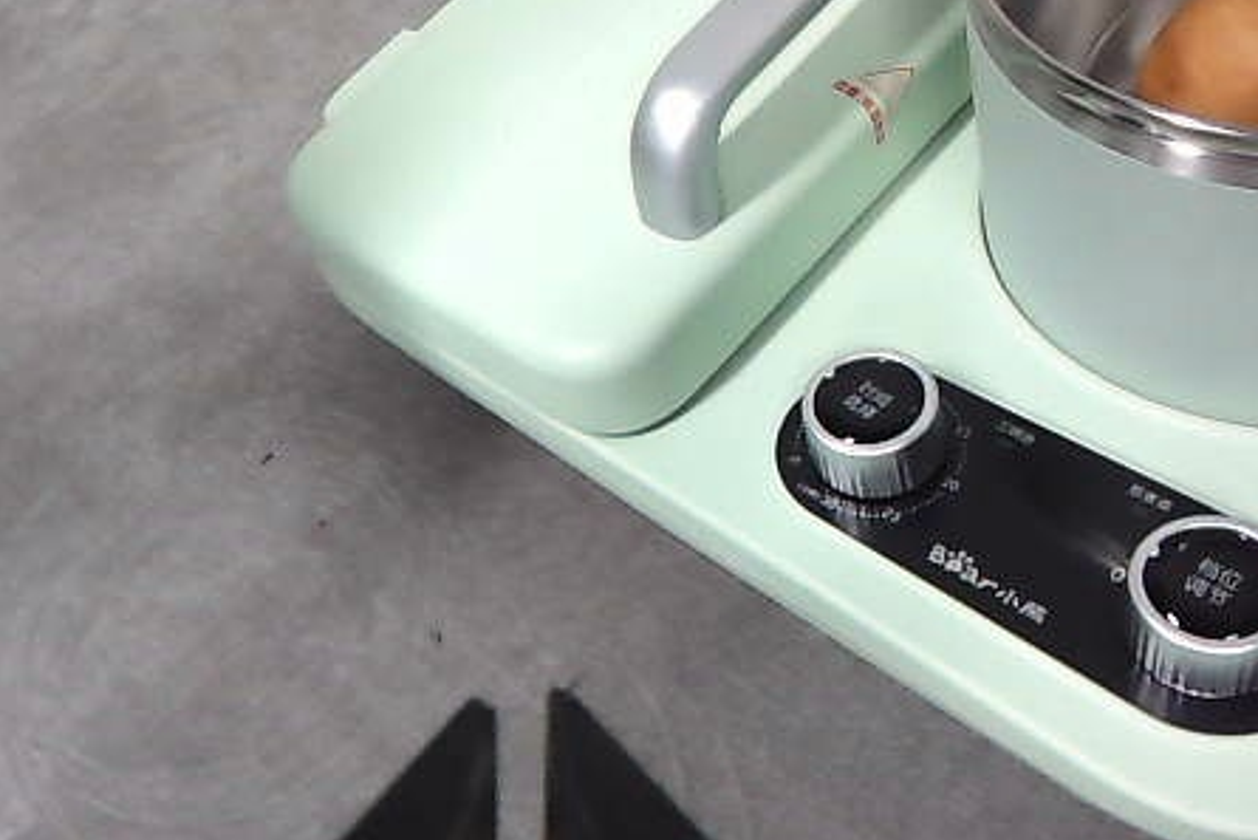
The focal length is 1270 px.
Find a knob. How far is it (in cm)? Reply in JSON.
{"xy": [1211, 581], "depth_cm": 26.8}
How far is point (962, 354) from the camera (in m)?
0.342
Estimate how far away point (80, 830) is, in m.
0.413
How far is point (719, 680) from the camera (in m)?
0.369
